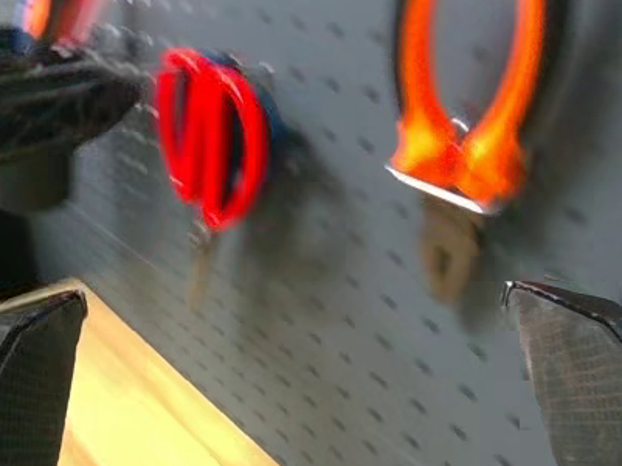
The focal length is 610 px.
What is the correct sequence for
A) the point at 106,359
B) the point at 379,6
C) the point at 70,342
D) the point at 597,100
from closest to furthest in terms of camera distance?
the point at 70,342 < the point at 597,100 < the point at 379,6 < the point at 106,359

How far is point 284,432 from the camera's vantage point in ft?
1.313

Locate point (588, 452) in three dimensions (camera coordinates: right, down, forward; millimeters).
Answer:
(37, 29, 85)

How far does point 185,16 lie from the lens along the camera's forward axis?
34.5cm

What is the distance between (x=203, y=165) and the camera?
0.989 ft

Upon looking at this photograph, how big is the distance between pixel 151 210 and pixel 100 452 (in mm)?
181

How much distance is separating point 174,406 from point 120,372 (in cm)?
6.6

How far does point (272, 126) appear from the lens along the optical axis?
0.316 m

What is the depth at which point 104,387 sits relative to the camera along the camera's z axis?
483 millimetres

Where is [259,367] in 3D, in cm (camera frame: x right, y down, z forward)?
(-3.4, 8.8, 39.9)

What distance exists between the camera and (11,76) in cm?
23.2

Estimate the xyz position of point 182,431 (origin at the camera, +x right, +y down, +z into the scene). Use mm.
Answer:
(-96, 148, 445)

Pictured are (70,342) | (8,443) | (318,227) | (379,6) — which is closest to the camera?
(8,443)

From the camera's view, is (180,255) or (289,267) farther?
(180,255)

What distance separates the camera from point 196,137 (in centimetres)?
29.6

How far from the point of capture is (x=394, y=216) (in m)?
0.273

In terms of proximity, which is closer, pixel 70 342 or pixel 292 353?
pixel 70 342

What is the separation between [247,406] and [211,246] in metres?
0.120

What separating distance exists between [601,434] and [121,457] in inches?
15.94

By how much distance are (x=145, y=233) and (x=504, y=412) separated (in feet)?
0.988

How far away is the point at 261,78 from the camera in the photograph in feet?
1.022

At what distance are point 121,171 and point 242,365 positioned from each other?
0.178 metres

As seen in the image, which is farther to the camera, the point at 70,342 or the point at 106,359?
the point at 106,359
